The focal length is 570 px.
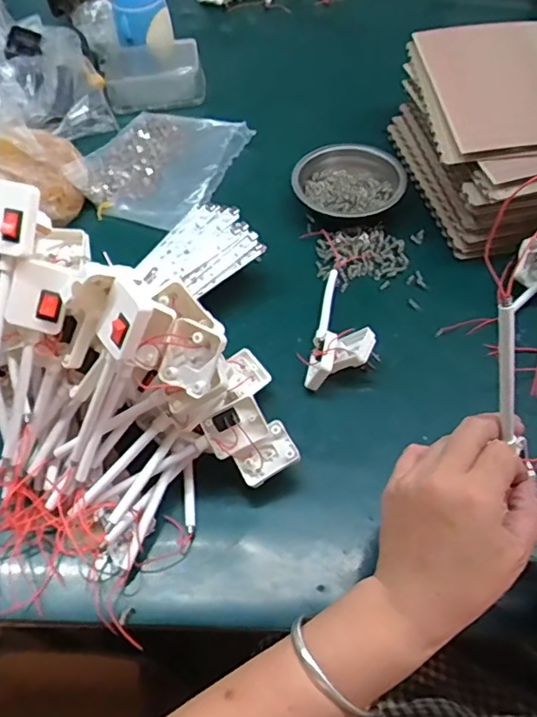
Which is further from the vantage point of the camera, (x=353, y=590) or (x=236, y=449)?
(x=236, y=449)

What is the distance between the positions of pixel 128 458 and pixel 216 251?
22.8 cm

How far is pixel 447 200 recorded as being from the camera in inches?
25.27

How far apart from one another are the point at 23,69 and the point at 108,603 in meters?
0.703

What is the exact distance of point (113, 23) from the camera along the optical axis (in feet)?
2.761

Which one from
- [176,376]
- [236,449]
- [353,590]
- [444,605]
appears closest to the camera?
[444,605]

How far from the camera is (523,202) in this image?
613mm

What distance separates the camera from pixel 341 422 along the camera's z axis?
0.527 metres

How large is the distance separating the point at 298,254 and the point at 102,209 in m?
0.248

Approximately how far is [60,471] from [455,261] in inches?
18.44

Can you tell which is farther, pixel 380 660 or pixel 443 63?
pixel 443 63

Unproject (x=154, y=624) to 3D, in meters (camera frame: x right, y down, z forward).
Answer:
(-0.084, 0.195, 0.417)

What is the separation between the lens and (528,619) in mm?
422

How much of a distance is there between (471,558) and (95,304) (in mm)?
291

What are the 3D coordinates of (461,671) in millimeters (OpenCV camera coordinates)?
(169, 273, 495)

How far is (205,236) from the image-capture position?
0.572 m

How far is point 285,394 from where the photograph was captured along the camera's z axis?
21.06 inches

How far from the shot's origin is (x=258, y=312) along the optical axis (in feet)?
1.993

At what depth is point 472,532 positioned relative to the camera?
12.39 inches

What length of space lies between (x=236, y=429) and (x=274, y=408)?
7.8 centimetres

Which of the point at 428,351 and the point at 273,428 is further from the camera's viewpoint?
the point at 428,351

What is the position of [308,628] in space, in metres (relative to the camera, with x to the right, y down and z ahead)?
(0.024, 0.163, 0.343)

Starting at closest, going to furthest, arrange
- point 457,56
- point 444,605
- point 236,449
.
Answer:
1. point 444,605
2. point 236,449
3. point 457,56
